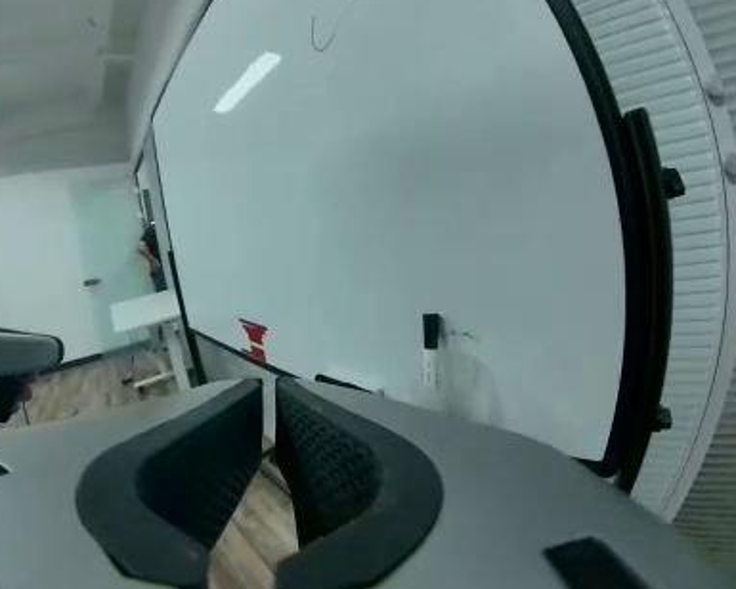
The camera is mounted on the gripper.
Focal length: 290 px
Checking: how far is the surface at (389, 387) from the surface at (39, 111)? Around 409.5 centimetres, point to point.
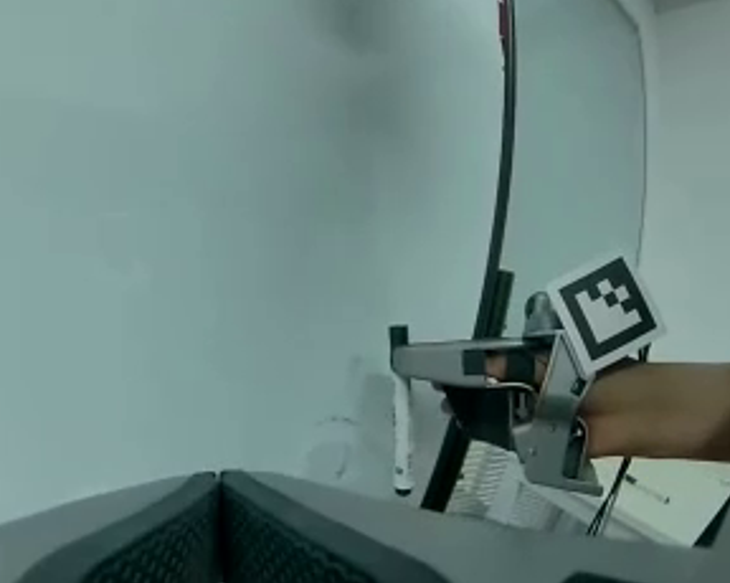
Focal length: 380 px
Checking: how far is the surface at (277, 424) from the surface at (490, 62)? Around 46.9 centimetres, point to point.
